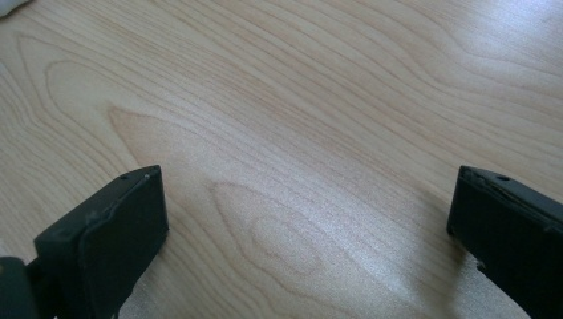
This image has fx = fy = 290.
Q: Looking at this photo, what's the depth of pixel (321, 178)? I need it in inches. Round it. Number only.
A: 4
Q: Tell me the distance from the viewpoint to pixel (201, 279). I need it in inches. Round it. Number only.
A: 4
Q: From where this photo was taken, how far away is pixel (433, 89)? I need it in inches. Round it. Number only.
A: 5
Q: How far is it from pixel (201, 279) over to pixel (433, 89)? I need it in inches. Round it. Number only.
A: 5
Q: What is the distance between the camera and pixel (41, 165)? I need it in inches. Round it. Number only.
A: 4
